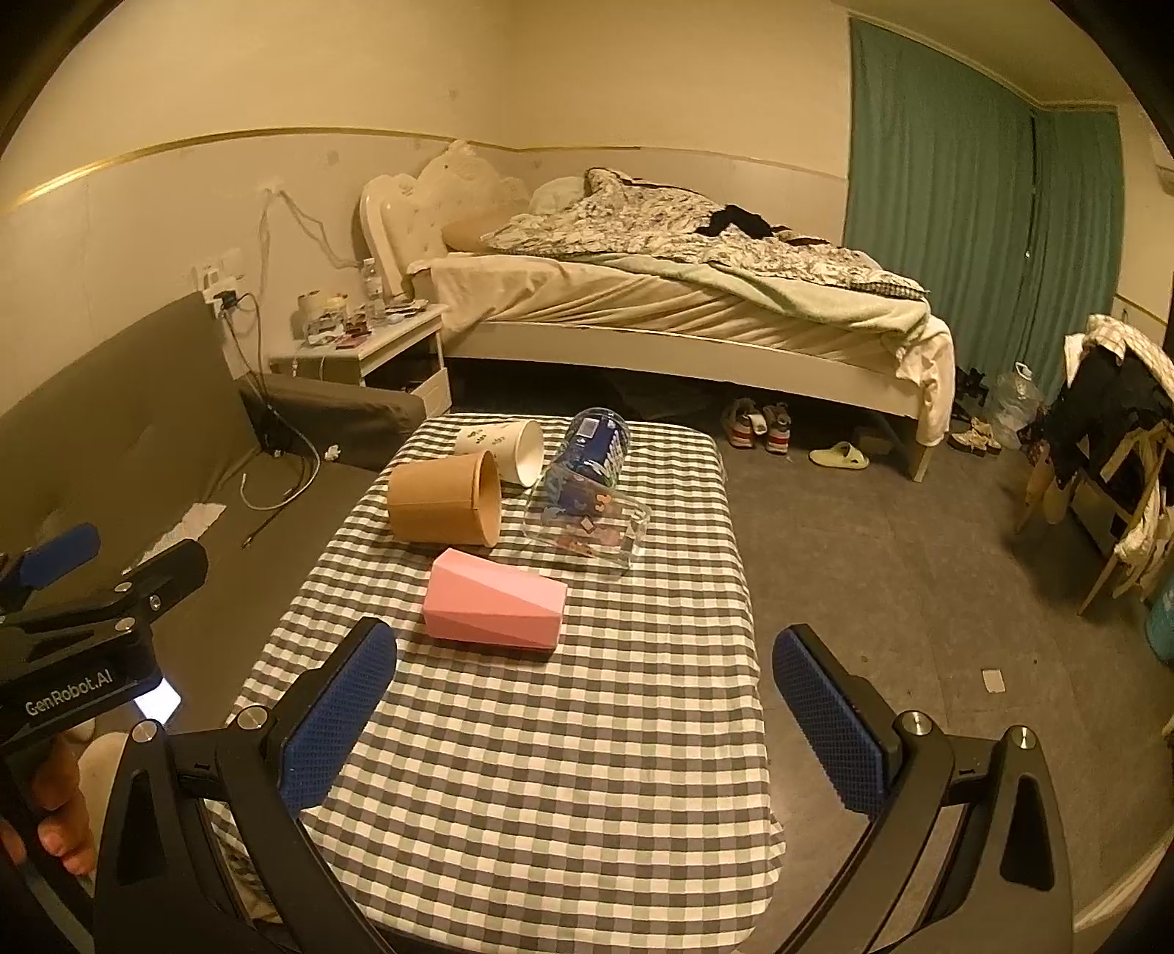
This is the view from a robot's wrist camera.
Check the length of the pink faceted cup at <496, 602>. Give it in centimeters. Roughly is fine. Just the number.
10
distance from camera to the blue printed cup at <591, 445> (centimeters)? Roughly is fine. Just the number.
44
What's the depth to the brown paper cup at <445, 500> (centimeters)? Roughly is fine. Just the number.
36
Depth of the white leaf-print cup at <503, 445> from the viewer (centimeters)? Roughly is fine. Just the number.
45
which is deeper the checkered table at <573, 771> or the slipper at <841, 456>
slipper
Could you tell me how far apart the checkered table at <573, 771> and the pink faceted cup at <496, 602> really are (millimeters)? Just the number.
125
